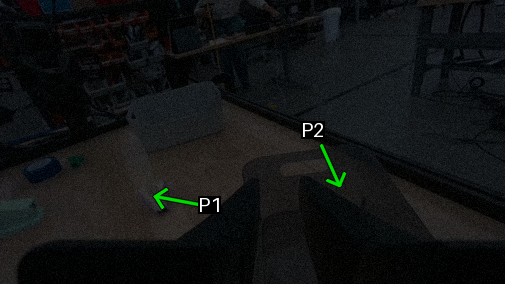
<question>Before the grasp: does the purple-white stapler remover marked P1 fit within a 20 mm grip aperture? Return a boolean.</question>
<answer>False</answer>
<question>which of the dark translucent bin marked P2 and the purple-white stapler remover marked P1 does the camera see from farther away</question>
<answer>The purple-white stapler remover</answer>
